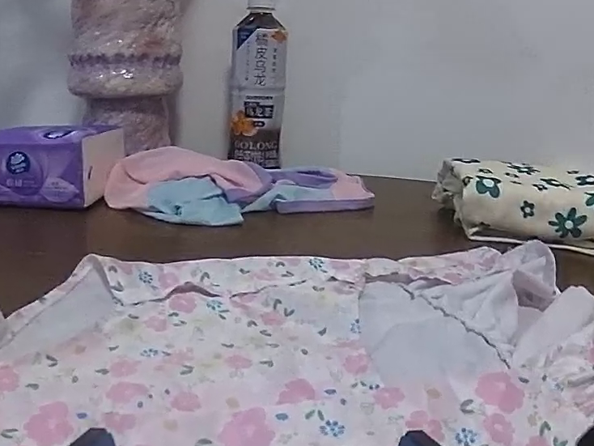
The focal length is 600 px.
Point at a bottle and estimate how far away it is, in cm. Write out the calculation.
Position in the image: (260, 36)
Edge pixels: (230, 79), (285, 82)
Apparent size = √((285 - 230)² + (82 - 79)²) = 55 px
Real size ≈ 6.2 cm
Depth = focal length · real size / apparent size = 600 · 6.2 / 55 = 67.6 cm
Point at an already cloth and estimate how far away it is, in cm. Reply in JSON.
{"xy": [498, 201], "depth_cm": 48.5}
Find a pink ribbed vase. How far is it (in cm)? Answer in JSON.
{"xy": [125, 62], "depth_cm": 60.0}
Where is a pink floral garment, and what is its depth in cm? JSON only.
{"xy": [251, 416], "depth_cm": 25.5}
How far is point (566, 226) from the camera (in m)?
0.485
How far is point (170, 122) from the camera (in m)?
0.745
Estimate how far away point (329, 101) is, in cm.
71.0
